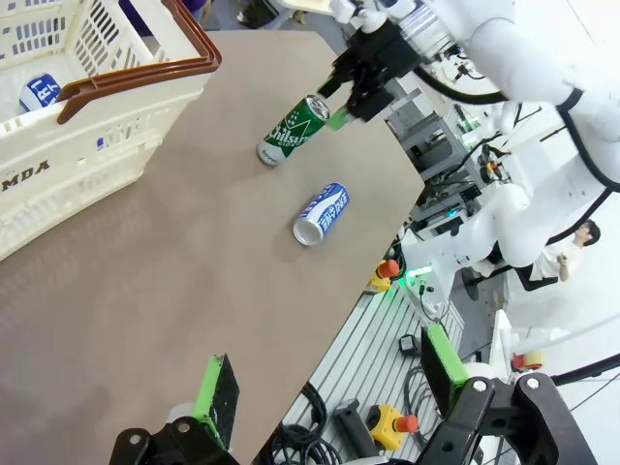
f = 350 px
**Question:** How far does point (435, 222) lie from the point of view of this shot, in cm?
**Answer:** 237.8 centimeters

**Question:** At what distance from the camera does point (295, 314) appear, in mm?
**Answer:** 493 millimeters

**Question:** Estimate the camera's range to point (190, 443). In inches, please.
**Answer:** 3.3 inches

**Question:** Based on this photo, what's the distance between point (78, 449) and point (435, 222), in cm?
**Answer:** 242.3 centimeters

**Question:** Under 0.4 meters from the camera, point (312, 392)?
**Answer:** no

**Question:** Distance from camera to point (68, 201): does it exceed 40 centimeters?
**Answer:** no

